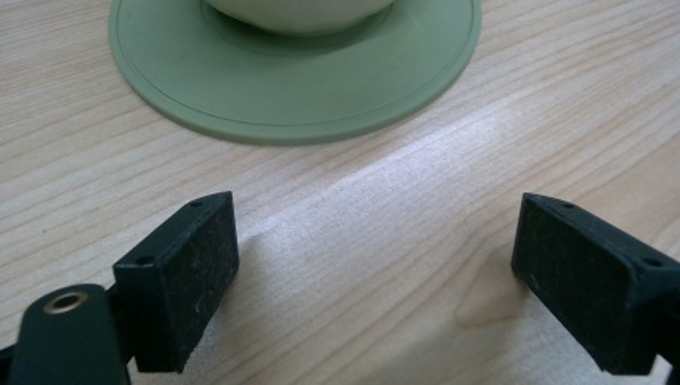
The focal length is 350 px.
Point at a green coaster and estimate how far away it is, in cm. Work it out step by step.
Location: (259, 87)
Edge pixels: (122, 72), (461, 72)
Size in pixels = 461 − 122 = 339 px
Actual size ≈ 13.0 cm
Distance = focal length × actual size ÷ size in pixels = 350 × 13.0 ÷ 339 = 13.4 cm
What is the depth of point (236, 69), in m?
0.132
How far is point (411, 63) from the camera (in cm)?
13.3
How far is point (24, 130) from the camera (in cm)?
12.4
